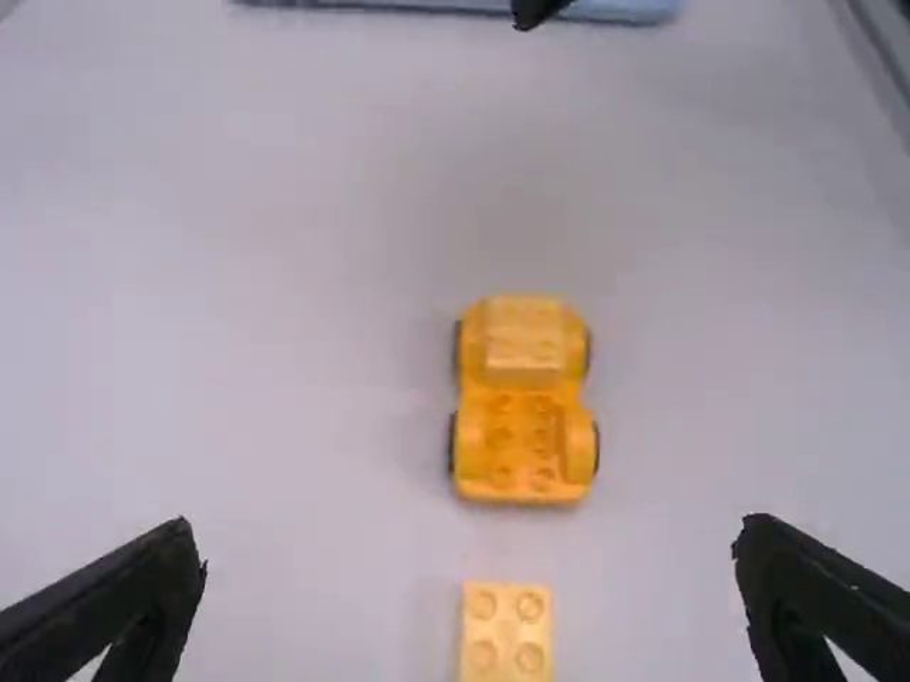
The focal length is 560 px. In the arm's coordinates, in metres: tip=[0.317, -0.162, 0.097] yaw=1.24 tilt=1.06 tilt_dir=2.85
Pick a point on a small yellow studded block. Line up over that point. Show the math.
Small yellow studded block: at (508, 623)
Where the gripper would land: (491, 634)
Offset right in the picture ≈ 0.006 m
Offset up in the picture ≈ 0.004 m
Picture right, in the arm's axes = (cos(yaw), sin(yaw)) = (cos(1.24), sin(1.24)) = (0.325, 0.946)
Picture up, in the arm's axes = (-sin(yaw), cos(yaw)) = (-0.946, 0.325)
Move = offset right × picture right + offset up × picture up = 0.006 × (0.325, 0.946) + 0.004 × (-0.946, 0.325) = (-0.002, 0.007) m
Target = tip + move = (0.317, -0.162) + (-0.002, 0.007) = (0.315, -0.155) m
Length of the move = √((-0.002)² + 0.007²) = 0.007 m
Already lined up (within 0.02 m)? 0.007 < 0.02, so yes
